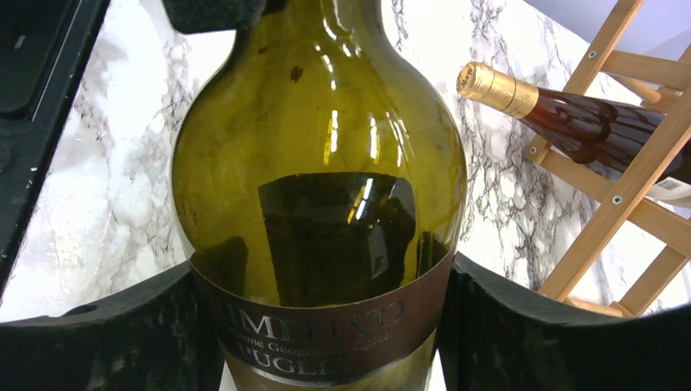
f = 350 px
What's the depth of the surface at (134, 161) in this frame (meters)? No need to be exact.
It's 0.21 m away.
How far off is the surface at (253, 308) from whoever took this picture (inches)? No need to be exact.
The depth is 3 in.
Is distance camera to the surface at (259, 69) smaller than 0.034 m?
No.
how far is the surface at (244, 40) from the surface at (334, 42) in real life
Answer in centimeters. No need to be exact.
About 2 cm.
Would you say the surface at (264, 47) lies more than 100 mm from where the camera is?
No.
